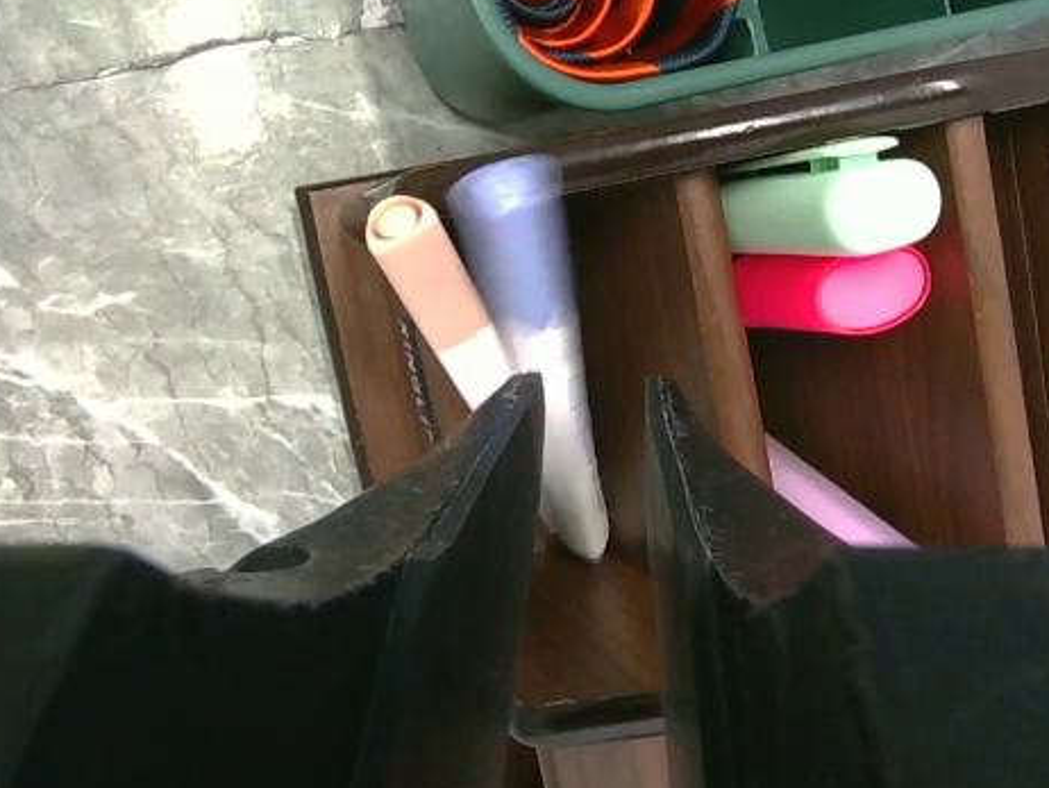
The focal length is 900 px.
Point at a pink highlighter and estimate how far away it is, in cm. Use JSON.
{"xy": [843, 296], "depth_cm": 15.6}
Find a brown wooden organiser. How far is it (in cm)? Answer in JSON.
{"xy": [970, 421], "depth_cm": 16.3}
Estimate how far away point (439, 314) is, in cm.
16.3
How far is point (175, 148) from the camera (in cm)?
22.0
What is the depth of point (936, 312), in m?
0.16
